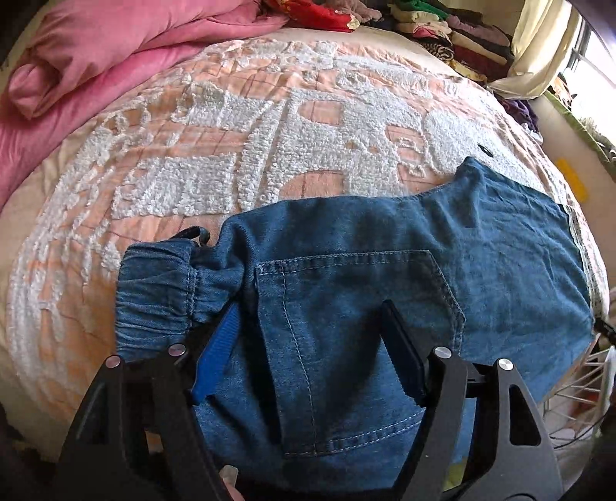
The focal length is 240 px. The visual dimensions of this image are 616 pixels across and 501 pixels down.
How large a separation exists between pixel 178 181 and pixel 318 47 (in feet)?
1.431

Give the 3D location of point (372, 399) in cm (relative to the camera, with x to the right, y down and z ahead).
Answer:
(3.0, 7.2, 9.2)

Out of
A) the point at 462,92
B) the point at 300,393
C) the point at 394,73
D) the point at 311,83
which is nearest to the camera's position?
the point at 300,393

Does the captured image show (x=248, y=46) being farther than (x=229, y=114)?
Yes

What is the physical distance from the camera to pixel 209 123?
199 millimetres

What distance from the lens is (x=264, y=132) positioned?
0.196 m

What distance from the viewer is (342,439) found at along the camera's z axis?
80 mm

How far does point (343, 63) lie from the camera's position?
350 mm

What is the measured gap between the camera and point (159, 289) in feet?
0.296

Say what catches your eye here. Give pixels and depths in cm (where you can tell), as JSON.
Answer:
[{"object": "pants", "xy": [385, 269], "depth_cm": 12.1}, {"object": "folded pink quilt", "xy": [96, 58]}, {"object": "elastic waistband", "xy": [154, 293], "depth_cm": 9.0}, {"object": "stitched patch pocket", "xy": [346, 300], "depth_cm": 11.3}, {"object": "bedspread", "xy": [231, 154], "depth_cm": 17.8}]

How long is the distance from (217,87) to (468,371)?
1.048 feet

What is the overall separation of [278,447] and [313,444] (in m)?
0.017

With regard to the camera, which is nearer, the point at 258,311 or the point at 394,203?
the point at 258,311

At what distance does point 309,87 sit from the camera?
247 mm

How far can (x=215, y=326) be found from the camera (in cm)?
8.5

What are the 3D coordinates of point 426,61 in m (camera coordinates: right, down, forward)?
(0.417, -0.649, 0.570)

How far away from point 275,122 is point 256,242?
0.146 m

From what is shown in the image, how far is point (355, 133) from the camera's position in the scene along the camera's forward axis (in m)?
0.206
